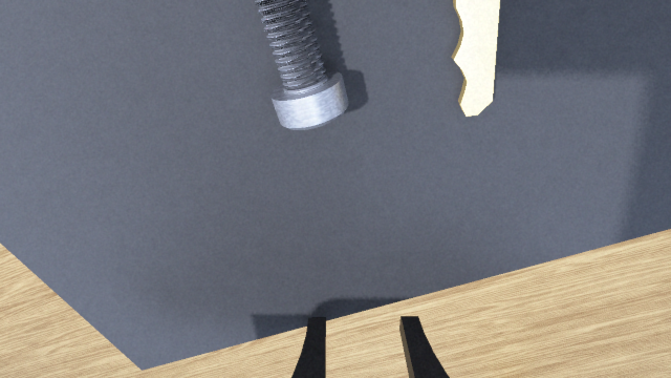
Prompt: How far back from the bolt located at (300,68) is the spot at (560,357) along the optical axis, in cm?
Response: 133

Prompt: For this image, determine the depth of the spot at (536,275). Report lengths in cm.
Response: 119

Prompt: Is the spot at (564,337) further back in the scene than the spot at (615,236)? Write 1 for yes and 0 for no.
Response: 1

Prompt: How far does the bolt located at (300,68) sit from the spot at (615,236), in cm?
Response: 10

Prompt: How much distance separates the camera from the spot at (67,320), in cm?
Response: 132

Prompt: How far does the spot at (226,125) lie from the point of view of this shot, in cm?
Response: 10

